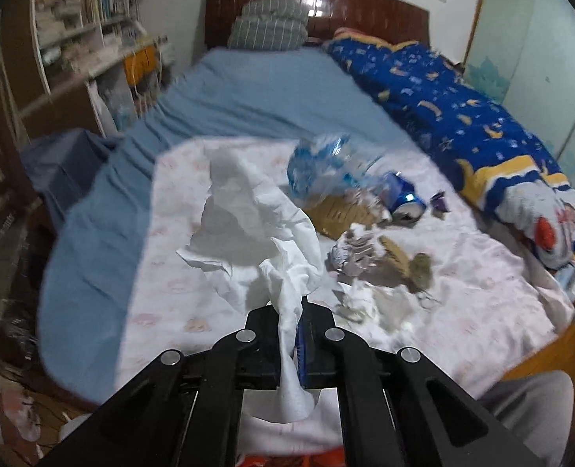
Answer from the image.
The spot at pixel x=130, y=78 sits 880 millimeters from the camera.
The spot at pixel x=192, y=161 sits 415 millimeters from the camera.
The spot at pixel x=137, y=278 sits 287 millimeters from the camera.
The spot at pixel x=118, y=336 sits 227 millimeters from the camera.
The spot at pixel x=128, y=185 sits 393 millimeters from the camera.
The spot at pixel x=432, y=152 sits 526 millimeters from the camera.
